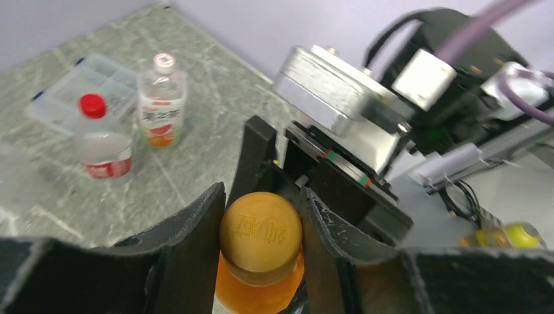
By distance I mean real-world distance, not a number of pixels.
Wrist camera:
| line length the spot at pixel [460, 89] to the spot at pixel [222, 246] | 0.160 m |
| farther from lens, the spot at pixel [198, 194] or the spot at pixel [181, 21] | the spot at pixel [181, 21] |
| viewer distance to the spot at pixel [460, 89] | 0.166 m |
| the spot at pixel [227, 157] or the spot at pixel [222, 246] in front | the spot at pixel [222, 246] |
| distance from camera to the spot at pixel [105, 150] | 0.446 m |
| depth at the spot at pixel [220, 22] | 0.847 m |
